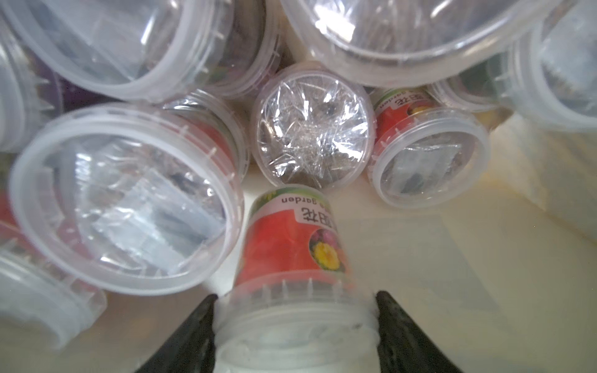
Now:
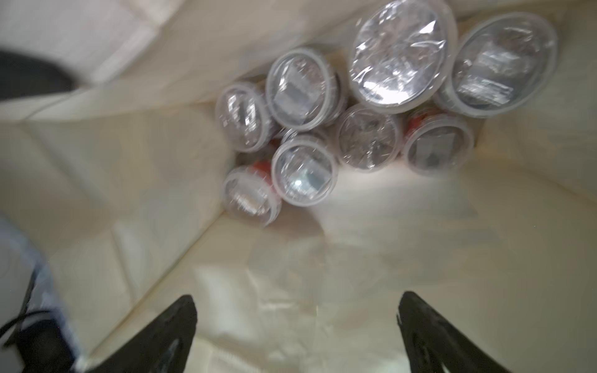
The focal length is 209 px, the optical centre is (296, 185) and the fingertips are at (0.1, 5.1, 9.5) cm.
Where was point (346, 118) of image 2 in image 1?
[276, 90]
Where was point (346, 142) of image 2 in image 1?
[274, 140]
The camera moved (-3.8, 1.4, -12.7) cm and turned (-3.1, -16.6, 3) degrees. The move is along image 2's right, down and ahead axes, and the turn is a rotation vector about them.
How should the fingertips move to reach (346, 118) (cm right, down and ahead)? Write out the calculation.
Match in image 1: (276, 90)
Lens distortion: small
With the camera's turn undone = (276, 90) rotated by (3.1, 16.6, -3) degrees = (332, 74)
Shift in y = 74 - 118 = -44 px
Pixels from centre = 74 - 185 = -111 px
Depth = (focal length · move down - pixels from centre · move ahead) / shift = (209 · 1.4 - (-111) · (-12.7)) / (-44) = (292.6 - 1409.7) / (-44) = -1117.1 / (-44) = 25.4 cm
Right of the camera ≈ 6.1 cm
Down from the camera ≈ -7.6 cm
From the fingertips = (right, down, depth) - fingertips = (6.1, -7.6, 25.4) - (0.1, 5.1, 9.5) = (6.0, -12.7, 15.9) cm
If I closed now, would that point be between the fingertips? no
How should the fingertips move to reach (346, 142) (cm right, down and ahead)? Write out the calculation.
Match in image 1: (274, 140)
Lens distortion: small, but non-square pixels can throw off triangulation
Depth by eye ≈ 26.0 cm
Right of the camera ≈ 6.2 cm
Down from the camera ≈ -5.0 cm
From the fingertips = (right, down, depth) - fingertips = (6.2, -5.0, 26.0) - (0.1, 5.1, 9.5) = (6.1, -10.1, 16.5) cm
If I closed now, would that point be between the fingertips? no
